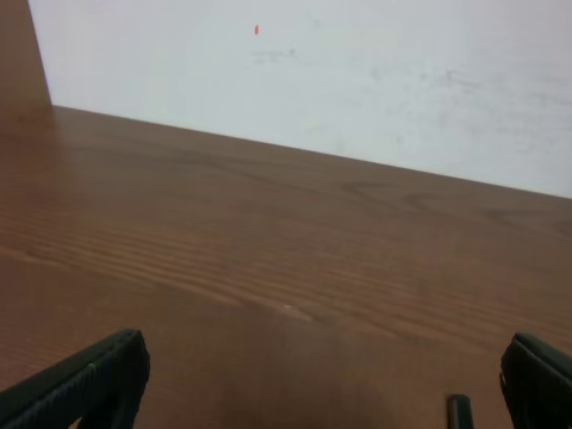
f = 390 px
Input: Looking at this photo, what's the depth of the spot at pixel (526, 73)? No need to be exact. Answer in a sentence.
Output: Along the camera's viewing axis, the spot at pixel (526, 73) is 50 cm out.
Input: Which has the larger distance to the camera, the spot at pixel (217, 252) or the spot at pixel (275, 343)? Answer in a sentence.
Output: Of the spot at pixel (217, 252) and the spot at pixel (275, 343), the more distant from the viewpoint is the spot at pixel (217, 252).
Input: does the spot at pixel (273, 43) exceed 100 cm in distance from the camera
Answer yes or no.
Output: no
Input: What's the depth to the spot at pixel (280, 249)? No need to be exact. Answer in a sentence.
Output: Looking through the camera, the spot at pixel (280, 249) is about 41 cm away.
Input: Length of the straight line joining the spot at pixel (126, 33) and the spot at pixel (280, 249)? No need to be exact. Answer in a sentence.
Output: The actual distance between the spot at pixel (126, 33) and the spot at pixel (280, 249) is close to 46 cm.
